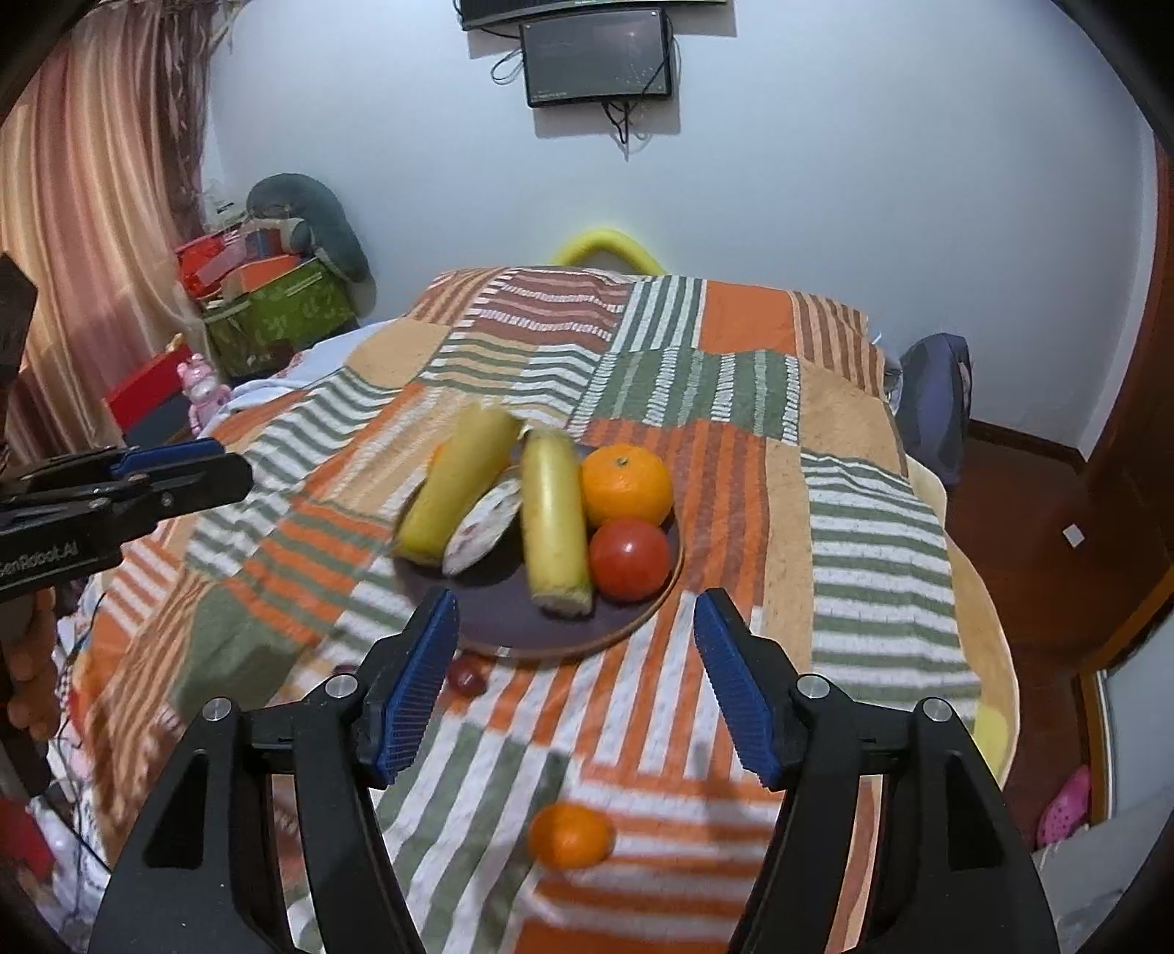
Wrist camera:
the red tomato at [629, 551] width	1.9 inches.
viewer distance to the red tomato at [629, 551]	9.9 inches.
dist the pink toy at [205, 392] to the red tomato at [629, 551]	40.4 inches.
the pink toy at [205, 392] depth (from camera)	29.7 inches.
